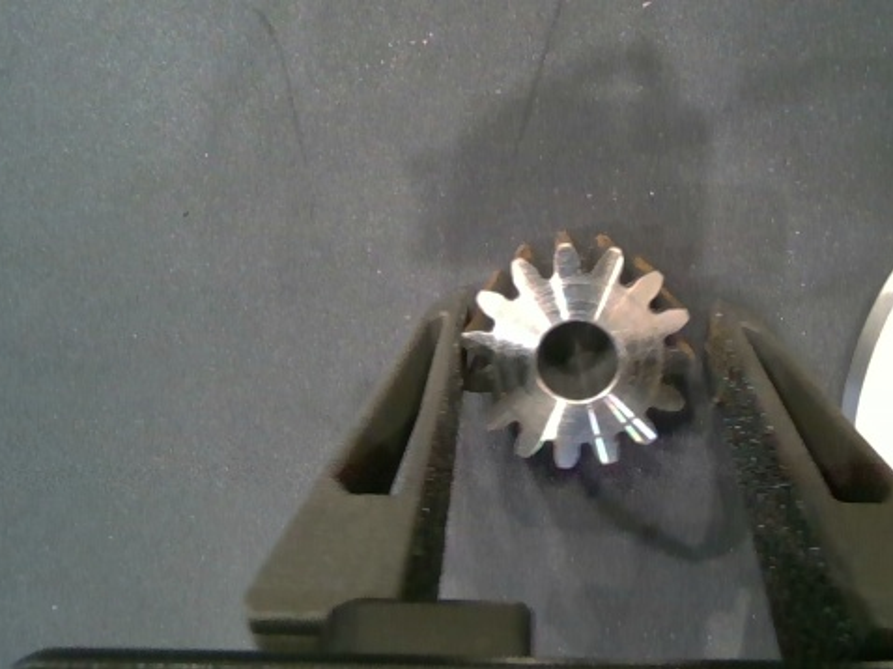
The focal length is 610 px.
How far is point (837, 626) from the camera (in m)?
0.07
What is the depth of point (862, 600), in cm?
6.6
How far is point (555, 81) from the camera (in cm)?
12.1
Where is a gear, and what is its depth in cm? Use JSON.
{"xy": [572, 342], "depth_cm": 11.8}
